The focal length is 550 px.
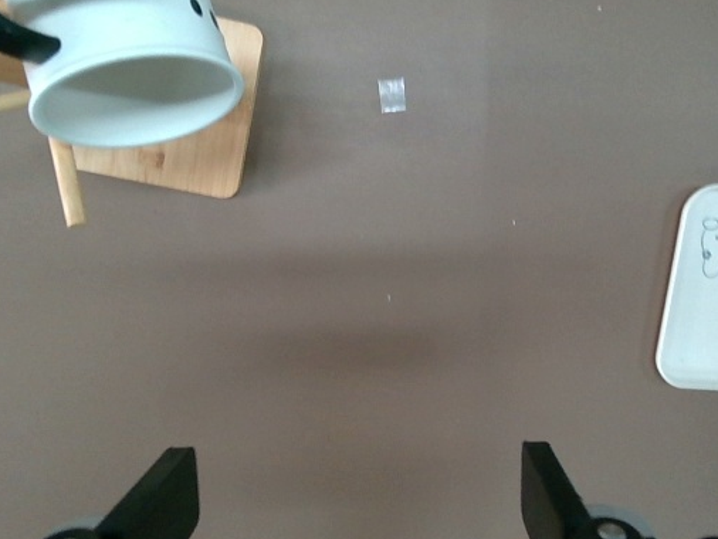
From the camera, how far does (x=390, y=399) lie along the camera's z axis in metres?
0.581

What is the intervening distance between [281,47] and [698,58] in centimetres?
41.0

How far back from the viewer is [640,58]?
51.3cm

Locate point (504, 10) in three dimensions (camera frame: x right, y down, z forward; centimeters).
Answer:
(13.8, -24.7, 50.4)

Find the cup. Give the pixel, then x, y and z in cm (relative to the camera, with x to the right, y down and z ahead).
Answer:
(122,31), at (-9.7, -9.8, 22.8)

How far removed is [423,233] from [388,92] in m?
0.140

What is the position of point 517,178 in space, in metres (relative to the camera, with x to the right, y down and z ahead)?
(0.158, -0.091, 0.536)

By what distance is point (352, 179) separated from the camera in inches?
21.07

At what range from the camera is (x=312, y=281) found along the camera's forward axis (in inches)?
21.84

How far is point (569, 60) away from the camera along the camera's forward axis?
1.683 feet

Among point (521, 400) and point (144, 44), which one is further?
point (521, 400)

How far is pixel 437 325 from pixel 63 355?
376mm

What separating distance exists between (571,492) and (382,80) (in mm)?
459

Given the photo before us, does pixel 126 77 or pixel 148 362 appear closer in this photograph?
pixel 126 77

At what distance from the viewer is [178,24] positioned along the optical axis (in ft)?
0.787

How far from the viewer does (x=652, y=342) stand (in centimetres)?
57.2

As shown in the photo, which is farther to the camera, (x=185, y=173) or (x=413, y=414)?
(x=413, y=414)

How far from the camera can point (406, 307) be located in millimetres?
561
